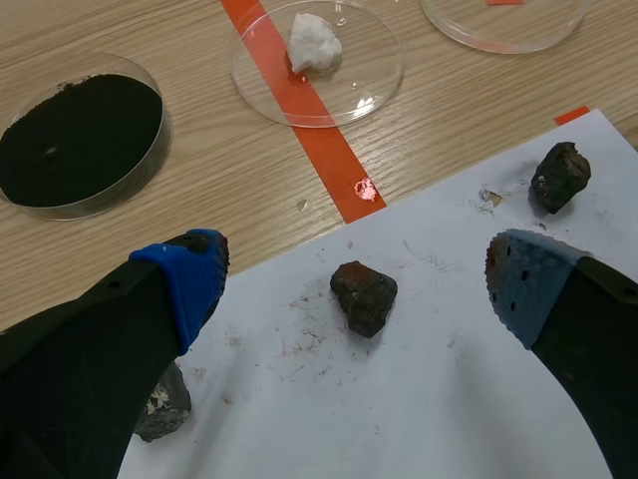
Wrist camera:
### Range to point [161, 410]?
4.9 in.

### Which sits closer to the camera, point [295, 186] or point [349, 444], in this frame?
Point [349, 444].

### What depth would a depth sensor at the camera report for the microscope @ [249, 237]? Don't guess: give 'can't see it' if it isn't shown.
can't see it

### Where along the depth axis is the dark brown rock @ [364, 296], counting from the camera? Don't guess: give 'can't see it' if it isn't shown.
5.5 in.

